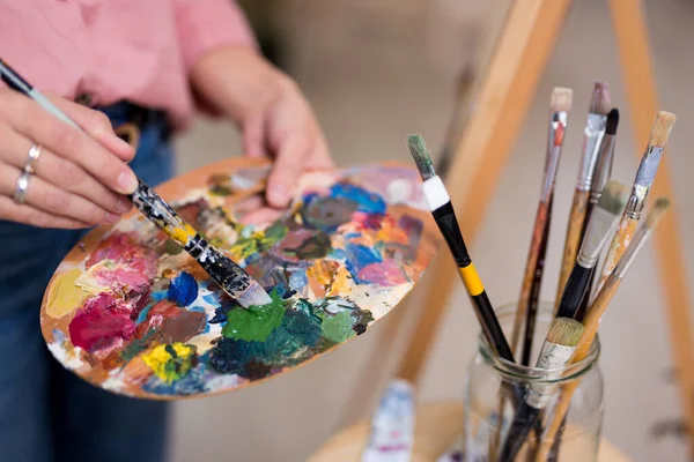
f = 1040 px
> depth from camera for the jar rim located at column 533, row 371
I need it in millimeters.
The camera is 709 millimeters from the jar rim located at column 533, row 371.
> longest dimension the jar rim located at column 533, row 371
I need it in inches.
Probably 3.2 inches.
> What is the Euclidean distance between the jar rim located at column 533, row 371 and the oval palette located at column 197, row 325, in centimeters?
Around 23.0 centimeters.
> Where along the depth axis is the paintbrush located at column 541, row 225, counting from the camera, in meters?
Maybe 0.748 meters.
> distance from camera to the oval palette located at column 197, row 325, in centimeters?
Depth: 69.8 centimeters.
